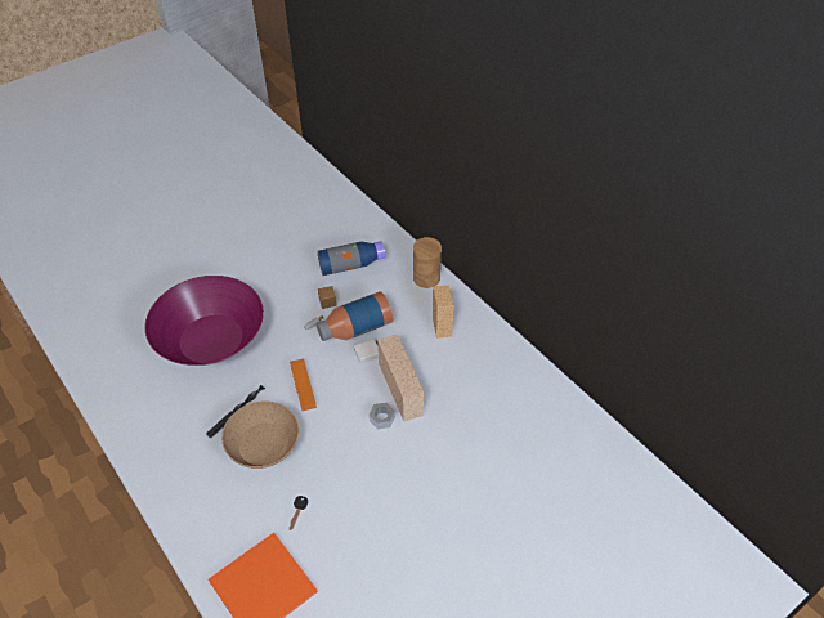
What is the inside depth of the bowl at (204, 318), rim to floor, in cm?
5 cm
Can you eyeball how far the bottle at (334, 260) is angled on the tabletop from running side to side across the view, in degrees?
17°
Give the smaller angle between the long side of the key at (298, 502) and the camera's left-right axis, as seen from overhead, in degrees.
74°
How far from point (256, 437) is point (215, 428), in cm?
6 cm
